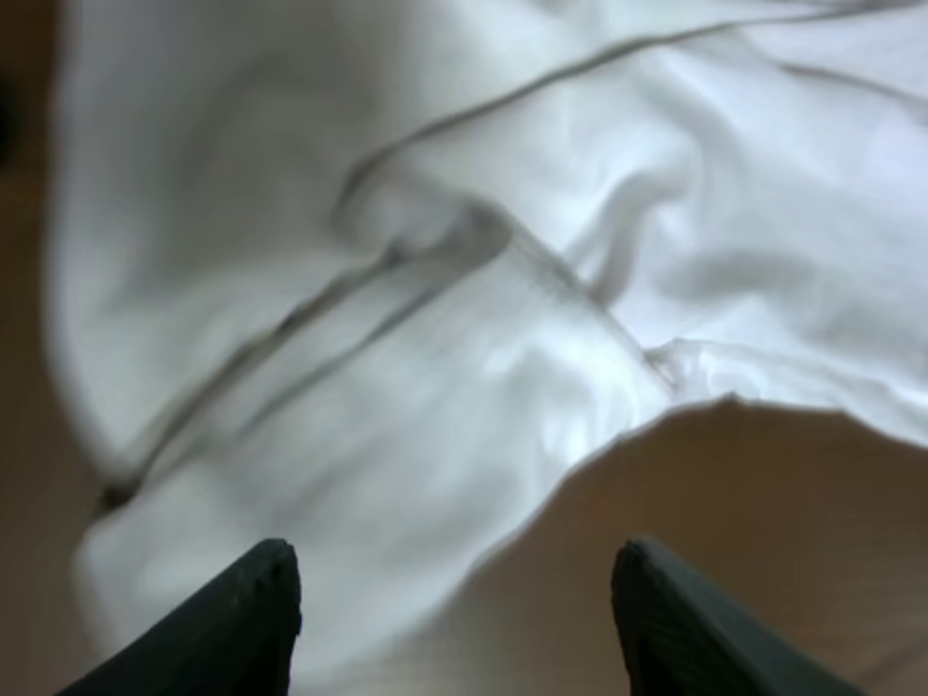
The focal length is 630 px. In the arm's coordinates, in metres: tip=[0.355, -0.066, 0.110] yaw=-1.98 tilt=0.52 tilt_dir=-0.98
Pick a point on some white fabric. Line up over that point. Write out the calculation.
White fabric: pixel (783, 165)
Going straight down, the gripper lands at: (363, 458)
Gap right in the picture ≈ 0.173 m
Gap up in the picture ≈ 0.104 m
Picture right, in the arm's axes = (cos(yaw), sin(yaw)) = (cos(-1.98), sin(-1.98)) = (-0.398, -0.917)
Picture up, in the arm's axes = (-sin(yaw), cos(yaw)) = (0.917, -0.398)
Move = gap right × picture right + gap up × picture up = 0.173 × (-0.398, -0.917) + 0.104 × (0.917, -0.398) = (0.027, -0.200) m
Goal = tip + move = (0.355, -0.066) + (0.027, -0.200) = (0.382, -0.266) m
Length of the move = √(0.027² + (-0.200)²) = 0.202 m
Lined up before the move (within 0.02 m)? 0.202 ≥ 0.02, so no
